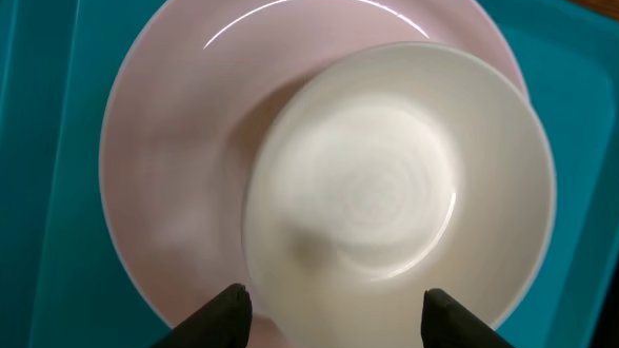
Is the white bowl located at column 395, row 191 positioned within 0.01 m of the gripper's forward line of sight? Write 1 for yes and 0 for no. Answer: 0
In the picture, would the white bowl located at column 395, row 191 be moved right or left to get to the pale pink plate located at column 174, row 171? Answer: Left.
Would moving the gripper ahead by 0.2 m leave its fingertips short of the white bowl located at column 395, row 191? Write 1 for yes and 0 for no. Answer: 0
